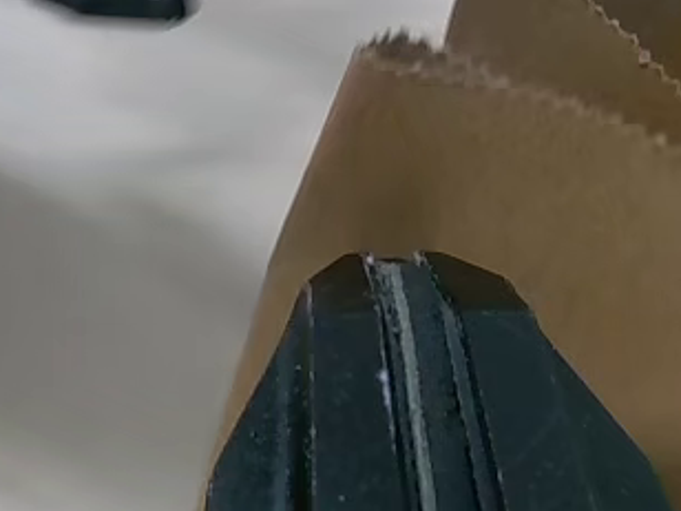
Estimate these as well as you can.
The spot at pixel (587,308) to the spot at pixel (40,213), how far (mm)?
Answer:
165
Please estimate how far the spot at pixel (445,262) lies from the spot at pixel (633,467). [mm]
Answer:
28
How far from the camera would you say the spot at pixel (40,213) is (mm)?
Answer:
223
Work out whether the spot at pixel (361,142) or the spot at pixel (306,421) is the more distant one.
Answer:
spot at pixel (361,142)
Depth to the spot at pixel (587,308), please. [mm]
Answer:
97
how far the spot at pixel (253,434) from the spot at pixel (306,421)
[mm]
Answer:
5
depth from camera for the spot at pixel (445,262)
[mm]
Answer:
87
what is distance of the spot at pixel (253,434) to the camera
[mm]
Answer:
68
